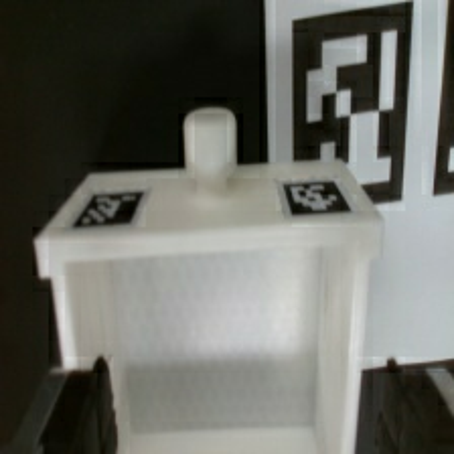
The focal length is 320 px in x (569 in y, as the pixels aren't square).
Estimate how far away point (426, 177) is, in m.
0.144
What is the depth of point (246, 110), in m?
0.138
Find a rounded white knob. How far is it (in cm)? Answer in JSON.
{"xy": [209, 134], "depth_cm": 11.1}
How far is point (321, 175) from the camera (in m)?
0.132
